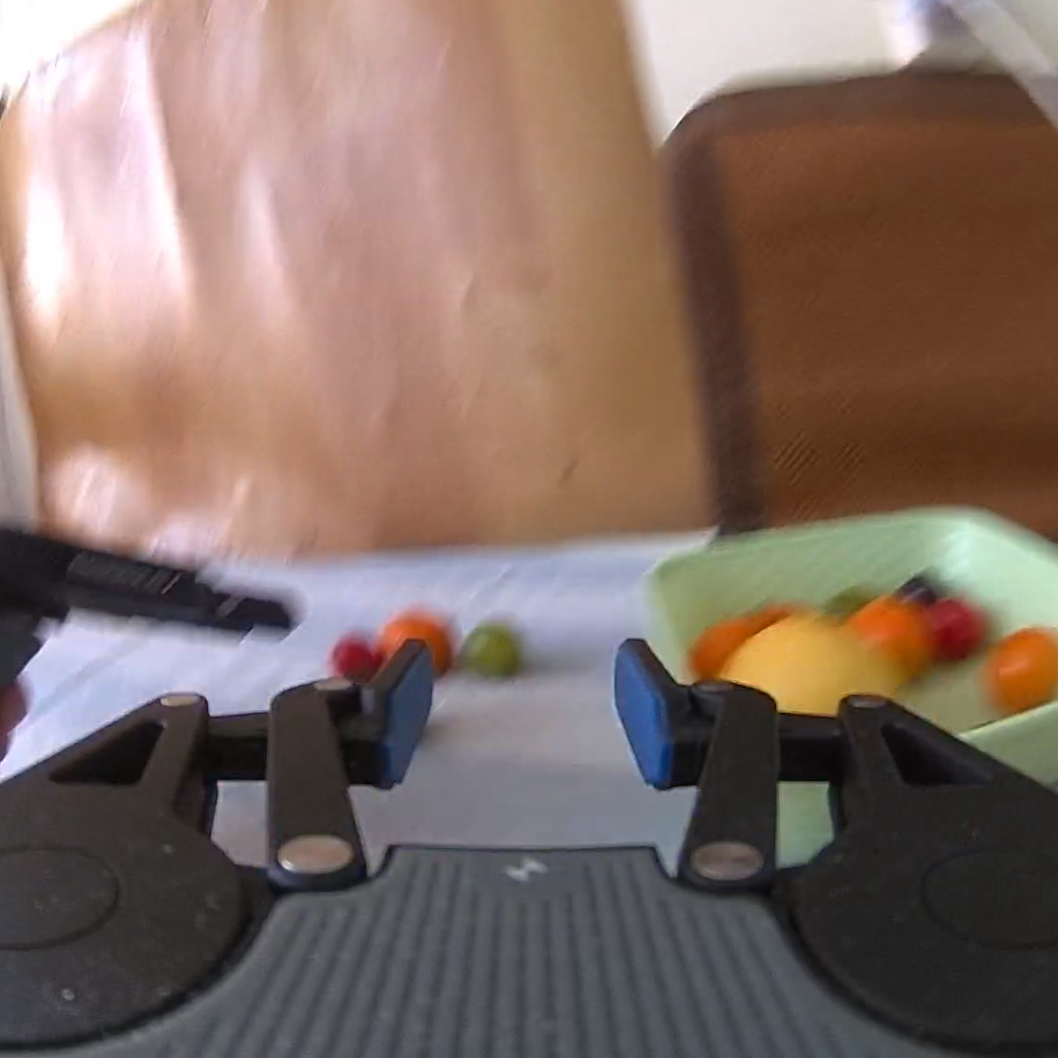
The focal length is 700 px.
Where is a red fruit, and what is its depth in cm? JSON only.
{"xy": [958, 631], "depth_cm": 24.0}
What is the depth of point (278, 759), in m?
0.072
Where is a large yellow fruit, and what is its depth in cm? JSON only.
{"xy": [808, 664], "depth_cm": 18.5}
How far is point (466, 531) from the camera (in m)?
0.538
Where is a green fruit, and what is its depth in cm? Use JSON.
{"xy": [492, 651], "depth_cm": 31.9}
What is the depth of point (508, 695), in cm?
30.8
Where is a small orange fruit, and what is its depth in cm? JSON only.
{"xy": [891, 626], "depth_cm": 23.8}
